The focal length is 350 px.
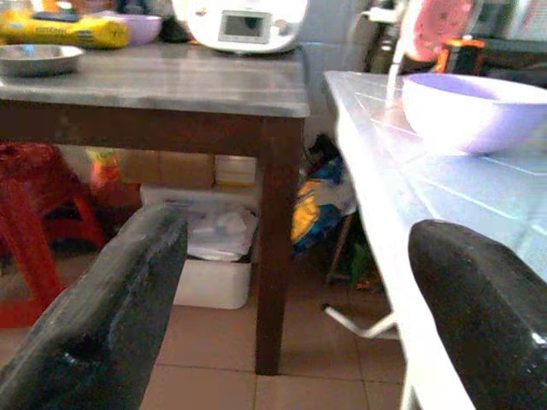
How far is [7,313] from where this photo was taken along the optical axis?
2.912 feet

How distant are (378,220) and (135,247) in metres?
0.232

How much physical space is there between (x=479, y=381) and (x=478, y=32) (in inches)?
36.01

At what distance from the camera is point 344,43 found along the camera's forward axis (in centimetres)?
109.3

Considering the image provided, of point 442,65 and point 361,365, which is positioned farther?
point 361,365

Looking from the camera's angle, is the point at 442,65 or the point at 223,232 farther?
the point at 223,232

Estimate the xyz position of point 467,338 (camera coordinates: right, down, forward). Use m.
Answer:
(0.042, 0.030, 0.074)

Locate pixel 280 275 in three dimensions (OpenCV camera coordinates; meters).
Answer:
(0.011, 0.147, 0.701)

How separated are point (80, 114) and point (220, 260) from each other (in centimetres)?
53.0

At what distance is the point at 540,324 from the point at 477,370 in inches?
0.77

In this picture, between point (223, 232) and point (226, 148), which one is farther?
point (223, 232)

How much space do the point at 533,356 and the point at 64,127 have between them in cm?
64.5

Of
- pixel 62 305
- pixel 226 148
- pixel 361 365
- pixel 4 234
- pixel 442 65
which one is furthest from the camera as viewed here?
pixel 361 365

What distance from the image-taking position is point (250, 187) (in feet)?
3.738

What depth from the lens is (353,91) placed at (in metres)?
0.607

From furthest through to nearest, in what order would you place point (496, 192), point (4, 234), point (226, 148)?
point (4, 234)
point (226, 148)
point (496, 192)

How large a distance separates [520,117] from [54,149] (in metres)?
1.031

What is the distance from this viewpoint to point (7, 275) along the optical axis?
115.3cm

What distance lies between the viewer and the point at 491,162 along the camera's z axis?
1.103 feet

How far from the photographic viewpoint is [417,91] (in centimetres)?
34.5

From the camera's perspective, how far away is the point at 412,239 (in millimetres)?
102

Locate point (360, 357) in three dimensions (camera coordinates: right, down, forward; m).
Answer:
(0.240, 0.435, 0.966)

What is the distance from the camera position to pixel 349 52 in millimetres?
1107
